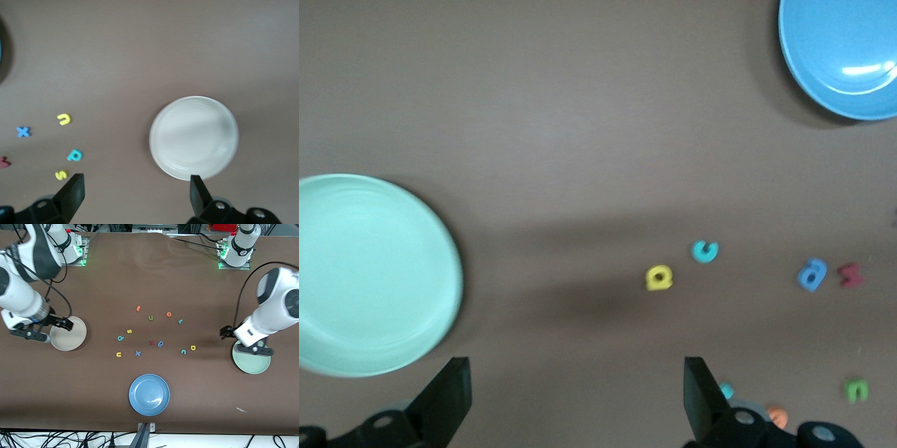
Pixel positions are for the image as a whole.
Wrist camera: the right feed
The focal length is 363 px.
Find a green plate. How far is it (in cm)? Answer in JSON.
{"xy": [365, 276], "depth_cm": 37.8}
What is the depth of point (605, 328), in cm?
41.2
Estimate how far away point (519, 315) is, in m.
0.402
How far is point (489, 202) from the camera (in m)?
0.381
